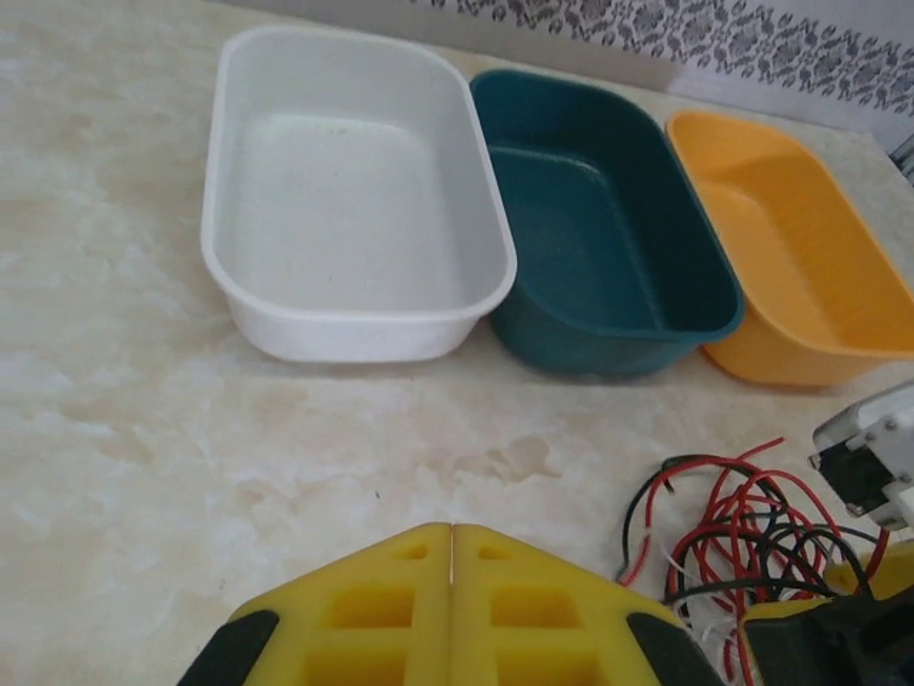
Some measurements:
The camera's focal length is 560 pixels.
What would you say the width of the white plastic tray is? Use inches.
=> 6.4
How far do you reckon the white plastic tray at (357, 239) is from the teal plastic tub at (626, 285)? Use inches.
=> 8.0
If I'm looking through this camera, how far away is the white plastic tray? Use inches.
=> 14.8
